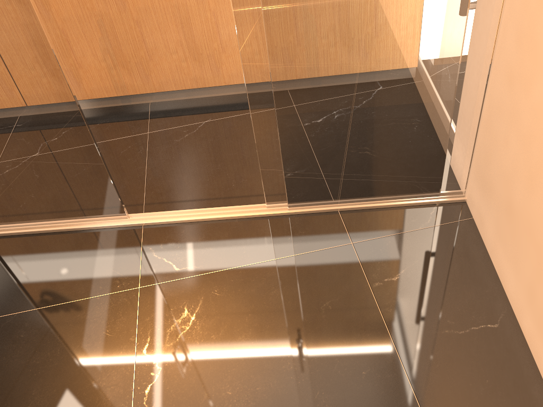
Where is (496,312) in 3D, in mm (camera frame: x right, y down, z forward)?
(878, 425, 1835)

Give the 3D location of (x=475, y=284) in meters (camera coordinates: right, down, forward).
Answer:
(0.84, 0.33, 1.94)

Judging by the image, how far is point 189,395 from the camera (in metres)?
1.73

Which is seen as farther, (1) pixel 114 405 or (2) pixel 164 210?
(2) pixel 164 210

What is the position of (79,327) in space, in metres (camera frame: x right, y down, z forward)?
(-0.83, 0.53, 2.02)

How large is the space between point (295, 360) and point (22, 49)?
163cm

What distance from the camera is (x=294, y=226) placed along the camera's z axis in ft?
7.61

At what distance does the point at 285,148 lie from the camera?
6.99 feet

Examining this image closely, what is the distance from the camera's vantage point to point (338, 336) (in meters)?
1.84

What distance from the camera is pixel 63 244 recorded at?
2426 mm

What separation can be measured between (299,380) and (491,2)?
1532 millimetres

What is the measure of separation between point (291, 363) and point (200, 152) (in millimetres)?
1539

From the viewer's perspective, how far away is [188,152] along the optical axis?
2917 mm

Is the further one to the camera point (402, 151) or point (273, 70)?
point (402, 151)

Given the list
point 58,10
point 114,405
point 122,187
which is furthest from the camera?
point 58,10

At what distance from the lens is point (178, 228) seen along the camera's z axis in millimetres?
2413

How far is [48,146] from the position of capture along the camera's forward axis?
2.18 metres

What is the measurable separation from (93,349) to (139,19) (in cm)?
207

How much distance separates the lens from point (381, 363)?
5.69ft

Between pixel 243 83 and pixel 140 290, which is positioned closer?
pixel 140 290

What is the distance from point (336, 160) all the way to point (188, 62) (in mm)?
1532

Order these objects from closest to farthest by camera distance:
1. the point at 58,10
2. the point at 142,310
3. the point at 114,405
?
the point at 114,405 → the point at 142,310 → the point at 58,10

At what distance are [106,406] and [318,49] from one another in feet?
5.14
